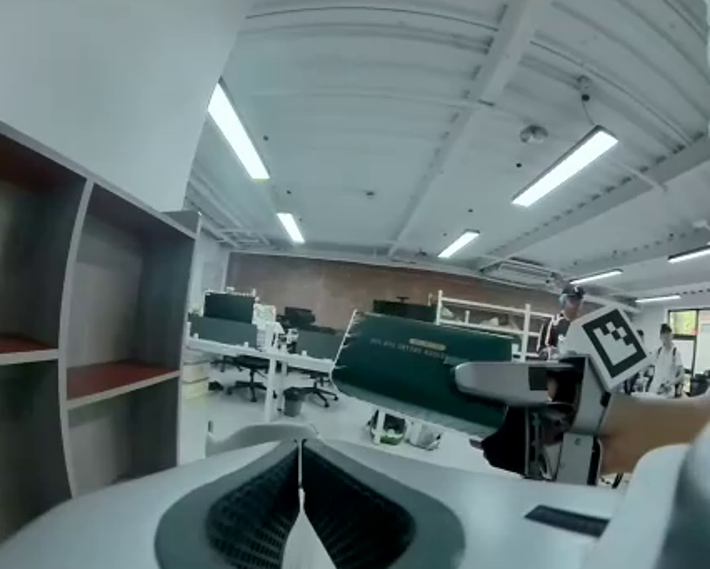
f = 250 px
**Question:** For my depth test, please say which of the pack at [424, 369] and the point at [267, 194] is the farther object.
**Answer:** The point at [267, 194].

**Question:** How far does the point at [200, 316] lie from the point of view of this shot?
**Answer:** Roughly 7.4 ft.

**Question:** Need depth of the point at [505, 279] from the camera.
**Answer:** Roughly 16.6 ft.

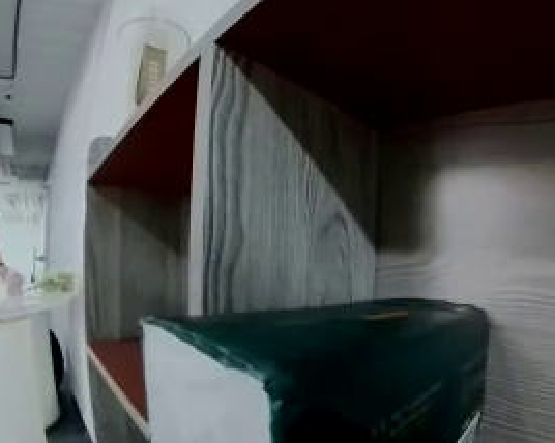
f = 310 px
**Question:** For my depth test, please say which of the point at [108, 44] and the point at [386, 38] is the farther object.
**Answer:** The point at [108, 44].

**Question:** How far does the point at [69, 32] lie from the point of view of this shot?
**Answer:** Roughly 6.7 ft.

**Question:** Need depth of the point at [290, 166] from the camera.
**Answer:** Roughly 0.5 ft.

